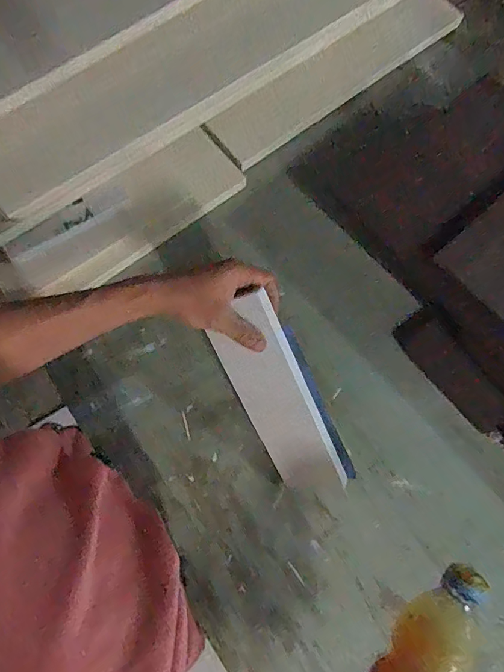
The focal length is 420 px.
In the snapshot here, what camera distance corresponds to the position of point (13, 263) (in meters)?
0.58

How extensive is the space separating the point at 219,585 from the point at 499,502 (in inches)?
15.61

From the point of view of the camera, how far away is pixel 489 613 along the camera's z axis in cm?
54.0

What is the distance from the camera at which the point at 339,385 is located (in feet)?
2.02

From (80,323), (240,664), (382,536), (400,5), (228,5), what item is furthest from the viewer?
(400,5)

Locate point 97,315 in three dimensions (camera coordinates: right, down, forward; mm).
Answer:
(-151, -19, 395)

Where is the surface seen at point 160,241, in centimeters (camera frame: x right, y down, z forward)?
(-14.5, -14.8, 65.0)

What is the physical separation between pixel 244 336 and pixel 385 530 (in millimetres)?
343

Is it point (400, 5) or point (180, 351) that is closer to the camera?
point (180, 351)

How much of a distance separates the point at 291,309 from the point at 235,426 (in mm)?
203

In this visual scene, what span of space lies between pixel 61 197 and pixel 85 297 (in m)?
0.27

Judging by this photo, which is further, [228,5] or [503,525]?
[228,5]

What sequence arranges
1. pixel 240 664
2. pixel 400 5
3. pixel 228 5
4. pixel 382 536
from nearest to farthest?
1. pixel 240 664
2. pixel 382 536
3. pixel 228 5
4. pixel 400 5

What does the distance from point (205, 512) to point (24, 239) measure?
46.1 cm

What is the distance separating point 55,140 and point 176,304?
13.23 inches

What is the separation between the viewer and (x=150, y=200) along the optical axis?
627mm

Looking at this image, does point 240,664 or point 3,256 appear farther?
point 3,256

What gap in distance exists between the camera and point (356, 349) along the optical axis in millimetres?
633

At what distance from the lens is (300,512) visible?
21.88 inches

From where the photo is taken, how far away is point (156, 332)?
604 mm

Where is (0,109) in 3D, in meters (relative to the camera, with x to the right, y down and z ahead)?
(-0.338, -0.303, 0.550)

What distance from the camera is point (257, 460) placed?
1.858 feet

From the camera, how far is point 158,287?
41.2 cm
